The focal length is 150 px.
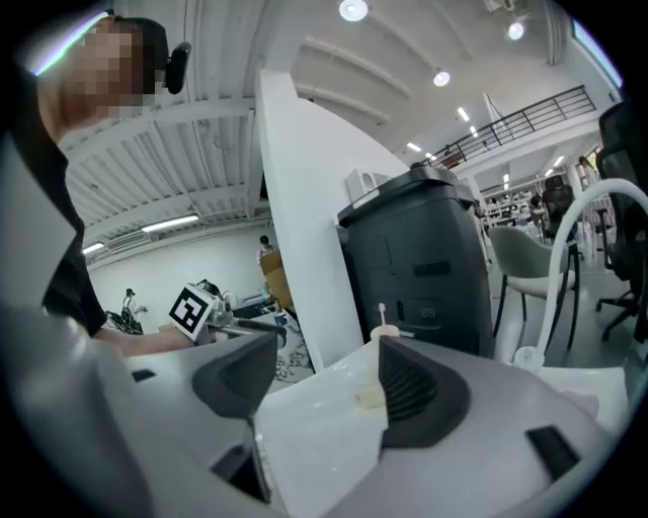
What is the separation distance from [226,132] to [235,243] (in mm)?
2730

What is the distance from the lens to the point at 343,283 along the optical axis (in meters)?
0.70

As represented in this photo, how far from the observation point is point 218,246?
3.35m

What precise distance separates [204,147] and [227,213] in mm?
2001

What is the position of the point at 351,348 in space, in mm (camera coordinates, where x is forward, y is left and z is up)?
(681, -126, -432)

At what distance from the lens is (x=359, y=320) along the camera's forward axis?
759 millimetres

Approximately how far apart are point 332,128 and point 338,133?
118 millimetres

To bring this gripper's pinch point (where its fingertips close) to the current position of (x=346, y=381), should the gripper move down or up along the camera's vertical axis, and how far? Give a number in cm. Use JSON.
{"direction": "down", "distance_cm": 27.7}

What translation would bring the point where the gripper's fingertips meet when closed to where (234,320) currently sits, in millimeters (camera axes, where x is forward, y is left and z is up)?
(137, 160, -56)

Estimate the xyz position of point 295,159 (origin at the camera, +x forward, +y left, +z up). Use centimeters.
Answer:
(65.3, 15.0, 49.0)

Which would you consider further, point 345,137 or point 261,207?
point 261,207

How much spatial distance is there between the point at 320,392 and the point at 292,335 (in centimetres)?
56.9

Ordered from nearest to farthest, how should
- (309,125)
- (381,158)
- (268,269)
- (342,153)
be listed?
(309,125)
(268,269)
(342,153)
(381,158)

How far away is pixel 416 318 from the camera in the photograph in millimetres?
500

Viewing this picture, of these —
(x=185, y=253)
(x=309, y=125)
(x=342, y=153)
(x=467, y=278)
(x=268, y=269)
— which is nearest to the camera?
(x=467, y=278)

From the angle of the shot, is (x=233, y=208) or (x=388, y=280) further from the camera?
(x=233, y=208)

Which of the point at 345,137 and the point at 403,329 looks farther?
the point at 345,137

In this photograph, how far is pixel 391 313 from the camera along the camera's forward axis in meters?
0.59

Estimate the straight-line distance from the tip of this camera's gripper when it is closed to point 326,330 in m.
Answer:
0.59

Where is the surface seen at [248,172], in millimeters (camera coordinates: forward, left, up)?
(1912, 1134, 1287)

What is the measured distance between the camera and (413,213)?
45.5cm

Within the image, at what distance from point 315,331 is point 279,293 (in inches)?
45.71

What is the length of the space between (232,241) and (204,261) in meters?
0.87

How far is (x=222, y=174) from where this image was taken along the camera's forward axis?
1.99 meters

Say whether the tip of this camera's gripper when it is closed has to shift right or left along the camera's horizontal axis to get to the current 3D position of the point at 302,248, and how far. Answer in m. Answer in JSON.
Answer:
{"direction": "left", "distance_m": 0.093}

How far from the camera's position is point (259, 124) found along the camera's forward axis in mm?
705

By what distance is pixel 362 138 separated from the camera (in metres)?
2.30
